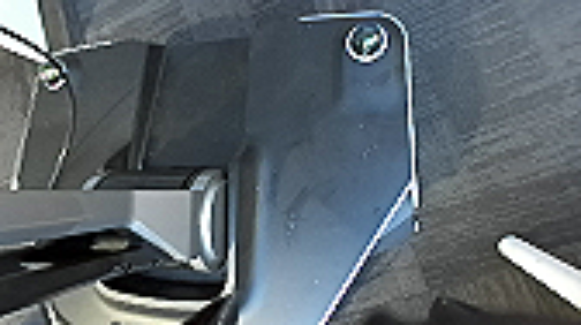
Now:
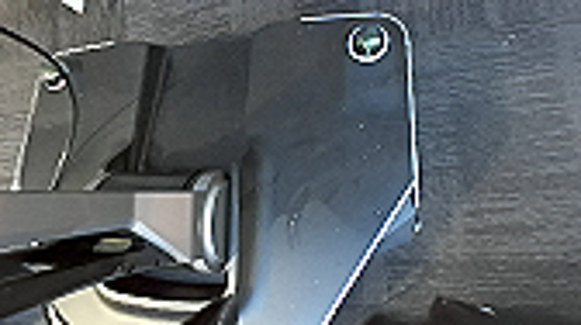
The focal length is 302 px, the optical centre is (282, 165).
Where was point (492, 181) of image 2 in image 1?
[478, 115]
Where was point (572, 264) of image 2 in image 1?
[576, 171]
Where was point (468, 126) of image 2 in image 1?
[441, 71]
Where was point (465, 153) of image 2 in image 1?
[445, 97]
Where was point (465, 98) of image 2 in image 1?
[430, 47]
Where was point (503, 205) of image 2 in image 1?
[495, 135]
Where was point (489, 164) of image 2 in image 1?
[470, 100]
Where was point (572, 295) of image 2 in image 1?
out of view
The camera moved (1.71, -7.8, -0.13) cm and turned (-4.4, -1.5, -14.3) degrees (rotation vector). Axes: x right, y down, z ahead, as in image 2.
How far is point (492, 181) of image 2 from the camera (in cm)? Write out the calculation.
Same point in image 1: (478, 115)
Lens distortion: small
Corrected for the turn = (478, 115) rotated by (4.4, 1.5, 14.3) degrees = (501, 143)
Parallax in y = 143 - 181 = -38 px
Pixels from centre = 143 - 165 = -22 px
Depth = (focal length · move down - pixels from centre · move ahead) / parallax = (302 · (-7.8) - (-22) · (-0.13)) / (-38) = (-2355.6 - 2.86) / (-38) = -2358.46 / (-38) = 62.1 cm
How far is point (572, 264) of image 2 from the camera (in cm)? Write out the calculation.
Same point in image 1: (576, 171)
Lens distortion: small
Corrected for the turn = (576, 171) rotated by (4.4, 1.5, 14.3) degrees = (581, 223)
Parallax in y = 223 - 264 = -41 px
Pixels from centre = 223 - 165 = 58 px
Depth = (focal length · move down - pixels from centre · move ahead) / parallax = (302 · (-7.8) - 58 · (-0.13)) / (-41) = (-2355.6 - (-7.54)) / (-41) = -2348.06 / (-41) = 57.3 cm
